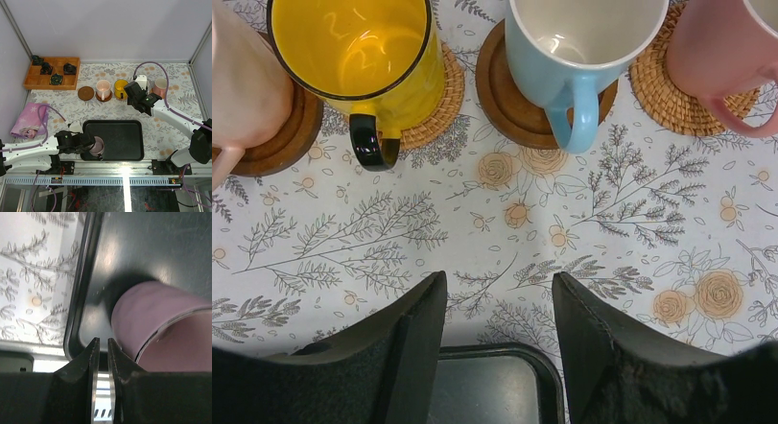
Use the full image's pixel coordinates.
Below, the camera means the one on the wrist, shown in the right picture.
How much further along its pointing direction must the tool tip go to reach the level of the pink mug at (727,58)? 5.6 in
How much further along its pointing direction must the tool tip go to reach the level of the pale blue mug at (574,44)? 8.1 in
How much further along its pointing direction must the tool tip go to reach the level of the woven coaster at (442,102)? 7.1 in
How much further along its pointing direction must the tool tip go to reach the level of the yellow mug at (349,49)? 7.7 in
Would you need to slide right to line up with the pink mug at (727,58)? yes
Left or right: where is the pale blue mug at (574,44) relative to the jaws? right
